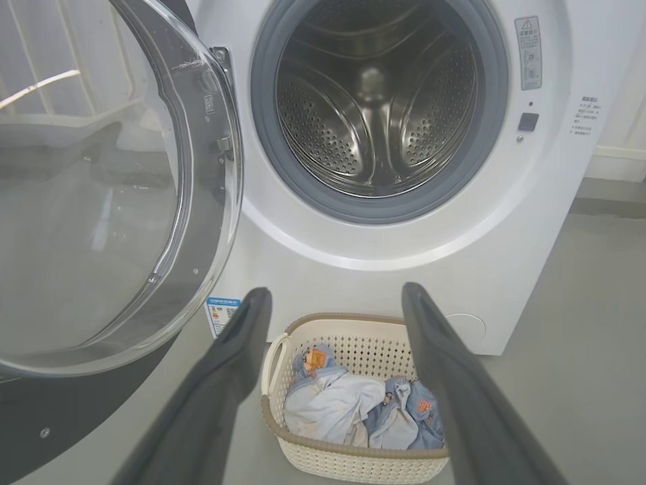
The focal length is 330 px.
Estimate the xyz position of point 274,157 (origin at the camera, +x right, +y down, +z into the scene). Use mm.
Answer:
(-68, -119, 468)

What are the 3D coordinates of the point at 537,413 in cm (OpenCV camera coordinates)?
(36.7, 29.5, 54.0)

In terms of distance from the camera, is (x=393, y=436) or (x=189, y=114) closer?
(x=189, y=114)

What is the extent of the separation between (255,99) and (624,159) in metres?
1.469

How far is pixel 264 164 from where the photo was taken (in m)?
0.476

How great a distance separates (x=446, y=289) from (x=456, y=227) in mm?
114

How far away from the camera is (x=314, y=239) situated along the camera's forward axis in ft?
1.761

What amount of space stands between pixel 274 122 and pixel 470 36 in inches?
10.35

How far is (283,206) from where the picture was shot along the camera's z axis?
510 millimetres

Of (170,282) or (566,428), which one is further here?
(566,428)

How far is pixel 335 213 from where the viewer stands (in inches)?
20.16

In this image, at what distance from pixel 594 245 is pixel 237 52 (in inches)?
45.74

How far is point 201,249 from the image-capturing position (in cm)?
33.4

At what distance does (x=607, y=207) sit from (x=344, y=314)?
123.3cm

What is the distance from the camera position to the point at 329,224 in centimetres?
52.3

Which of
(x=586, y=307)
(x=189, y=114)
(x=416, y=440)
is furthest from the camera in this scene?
(x=586, y=307)

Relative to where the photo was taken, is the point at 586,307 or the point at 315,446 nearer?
the point at 315,446

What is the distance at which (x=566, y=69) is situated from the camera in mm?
362

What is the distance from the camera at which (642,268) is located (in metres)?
0.890

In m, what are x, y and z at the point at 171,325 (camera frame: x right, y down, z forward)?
(-0.104, 0.057, 0.234)

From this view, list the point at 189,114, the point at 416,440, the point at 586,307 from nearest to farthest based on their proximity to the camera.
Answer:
the point at 189,114, the point at 416,440, the point at 586,307

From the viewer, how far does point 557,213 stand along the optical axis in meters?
0.454

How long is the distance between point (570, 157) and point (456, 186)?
0.495 ft
